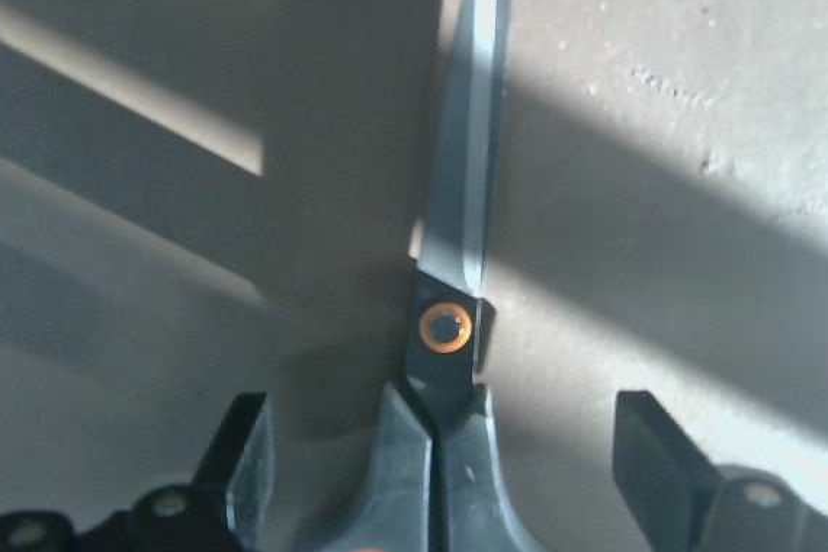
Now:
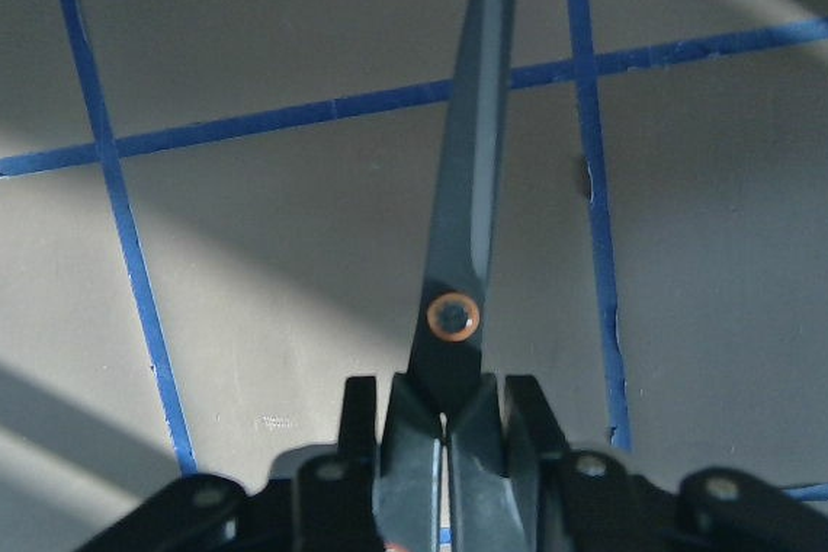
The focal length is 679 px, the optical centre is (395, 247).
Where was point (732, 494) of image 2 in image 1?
on the gripper
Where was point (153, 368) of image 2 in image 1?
out of view
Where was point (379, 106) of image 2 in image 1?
out of view
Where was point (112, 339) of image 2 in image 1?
out of view
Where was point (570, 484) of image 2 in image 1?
on the gripper
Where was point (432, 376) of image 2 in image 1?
moved
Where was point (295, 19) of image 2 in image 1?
out of view
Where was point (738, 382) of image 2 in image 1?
out of view
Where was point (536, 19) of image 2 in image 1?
out of view
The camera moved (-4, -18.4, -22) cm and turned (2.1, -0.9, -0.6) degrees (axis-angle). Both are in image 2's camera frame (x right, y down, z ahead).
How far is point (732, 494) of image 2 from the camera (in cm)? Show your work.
In image 1: it moves with the camera, so can't triangulate
Depth ≈ 10.2 cm
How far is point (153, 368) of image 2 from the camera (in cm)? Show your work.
In image 1: out of view, so can't triangulate
Depth ≈ 34.3 cm
